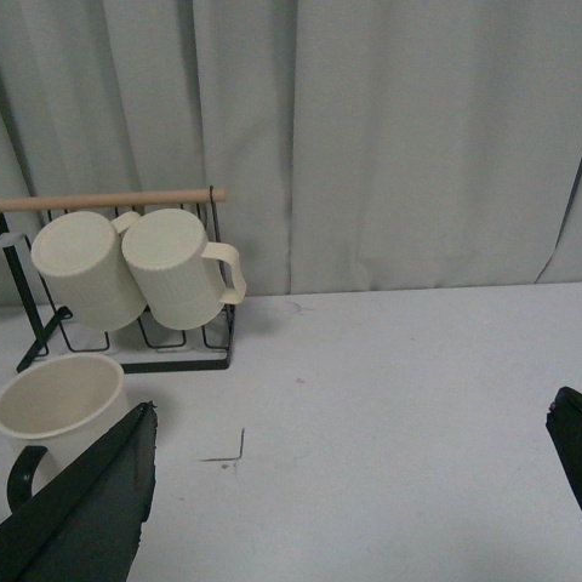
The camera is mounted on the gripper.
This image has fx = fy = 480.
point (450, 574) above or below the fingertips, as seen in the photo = below
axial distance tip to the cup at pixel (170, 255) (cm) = 30.2
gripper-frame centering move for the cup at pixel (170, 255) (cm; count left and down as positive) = [+11.6, +10.8]
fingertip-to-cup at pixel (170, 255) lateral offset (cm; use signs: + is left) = +11.6
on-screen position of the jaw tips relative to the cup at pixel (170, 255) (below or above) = below
